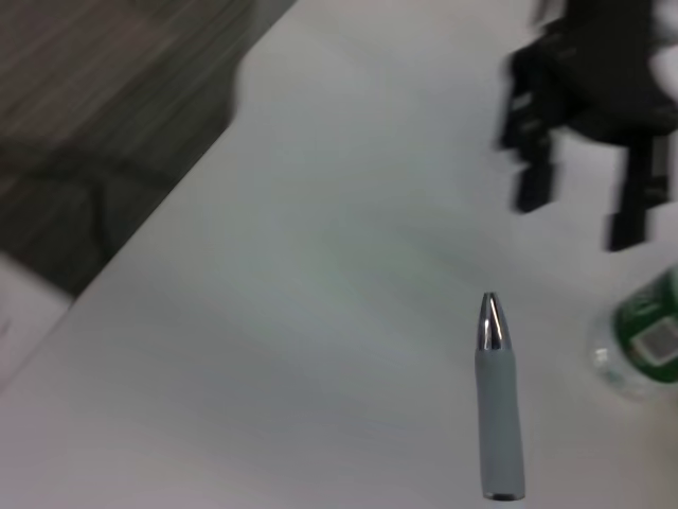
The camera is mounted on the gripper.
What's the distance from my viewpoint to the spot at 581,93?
300 mm
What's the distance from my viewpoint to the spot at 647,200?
299 mm
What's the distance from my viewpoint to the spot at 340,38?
492 mm
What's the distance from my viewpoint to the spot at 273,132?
429 mm
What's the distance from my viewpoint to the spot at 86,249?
1191 mm
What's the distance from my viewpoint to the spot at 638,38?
301 mm
